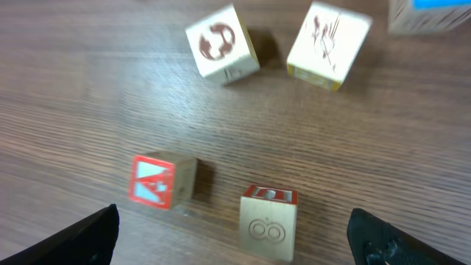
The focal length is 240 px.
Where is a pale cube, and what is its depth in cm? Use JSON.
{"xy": [268, 221], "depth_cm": 12.3}
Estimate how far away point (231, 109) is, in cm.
15.9
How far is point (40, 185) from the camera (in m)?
0.213
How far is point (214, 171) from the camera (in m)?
0.164
